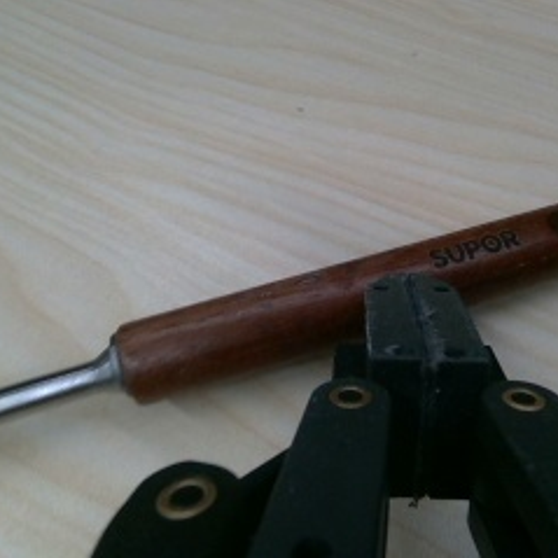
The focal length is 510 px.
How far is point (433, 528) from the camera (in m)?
0.09
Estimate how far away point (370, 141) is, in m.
0.16
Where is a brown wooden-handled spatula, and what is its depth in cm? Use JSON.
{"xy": [220, 337], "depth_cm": 10.3}
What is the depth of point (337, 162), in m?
0.15
